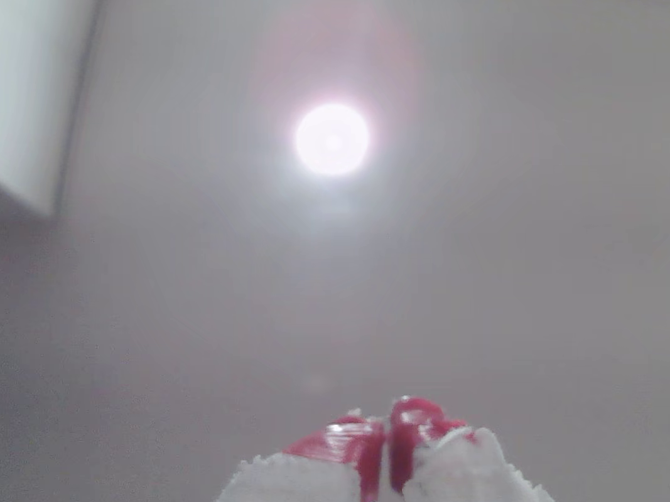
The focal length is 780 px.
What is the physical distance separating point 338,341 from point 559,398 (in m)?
0.253

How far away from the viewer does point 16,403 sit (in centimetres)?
81.4

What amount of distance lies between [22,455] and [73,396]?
9.8 cm

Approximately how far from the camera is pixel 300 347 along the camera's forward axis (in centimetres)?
82.8

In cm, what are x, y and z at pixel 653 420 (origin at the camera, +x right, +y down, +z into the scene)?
(36.7, 19.4, 80.6)

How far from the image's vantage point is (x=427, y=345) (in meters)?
0.827

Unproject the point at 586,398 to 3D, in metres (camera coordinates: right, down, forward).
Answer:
(0.281, 0.164, 0.813)

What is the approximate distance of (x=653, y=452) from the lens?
79.8cm

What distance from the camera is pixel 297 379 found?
0.820m

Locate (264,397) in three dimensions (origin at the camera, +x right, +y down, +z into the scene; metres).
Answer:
(-0.075, 0.157, 0.816)

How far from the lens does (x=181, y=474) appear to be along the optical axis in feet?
2.624

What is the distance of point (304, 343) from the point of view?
2.717 ft

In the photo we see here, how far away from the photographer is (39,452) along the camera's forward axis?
80.3cm

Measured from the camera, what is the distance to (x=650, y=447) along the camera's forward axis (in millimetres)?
799
